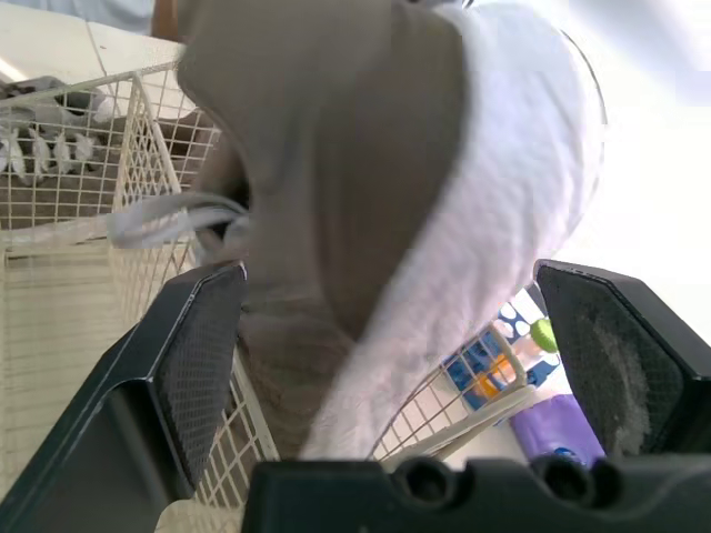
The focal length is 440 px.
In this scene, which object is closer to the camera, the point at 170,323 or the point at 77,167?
the point at 170,323

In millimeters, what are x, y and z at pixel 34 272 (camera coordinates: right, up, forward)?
(-257, -6, 342)

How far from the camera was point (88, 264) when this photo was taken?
14.48 inches

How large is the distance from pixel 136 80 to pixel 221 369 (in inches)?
9.19

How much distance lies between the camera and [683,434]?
0.061m

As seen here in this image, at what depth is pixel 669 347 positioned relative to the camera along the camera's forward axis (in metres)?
0.062

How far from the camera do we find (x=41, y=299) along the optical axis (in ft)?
1.093

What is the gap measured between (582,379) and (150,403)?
0.077 meters

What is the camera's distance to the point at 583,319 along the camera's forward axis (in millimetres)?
83

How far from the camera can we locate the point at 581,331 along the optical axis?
84 mm

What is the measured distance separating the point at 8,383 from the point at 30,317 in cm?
5.5

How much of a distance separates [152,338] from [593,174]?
11.5 cm

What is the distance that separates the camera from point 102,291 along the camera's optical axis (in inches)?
14.15

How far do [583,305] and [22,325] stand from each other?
0.372 meters

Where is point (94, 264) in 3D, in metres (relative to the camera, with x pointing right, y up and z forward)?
(-0.226, 0.000, 0.371)

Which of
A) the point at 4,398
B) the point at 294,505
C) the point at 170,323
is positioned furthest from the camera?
the point at 4,398

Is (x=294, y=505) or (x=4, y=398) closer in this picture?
(x=294, y=505)

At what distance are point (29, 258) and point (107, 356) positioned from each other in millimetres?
366

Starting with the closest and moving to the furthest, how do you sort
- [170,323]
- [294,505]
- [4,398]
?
[294,505] → [170,323] → [4,398]

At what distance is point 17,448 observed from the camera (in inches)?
10.42

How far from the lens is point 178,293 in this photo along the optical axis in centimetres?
7.6

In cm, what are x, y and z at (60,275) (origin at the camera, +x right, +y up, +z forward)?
(-24.2, -0.9, 35.0)

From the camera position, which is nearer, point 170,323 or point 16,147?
point 170,323
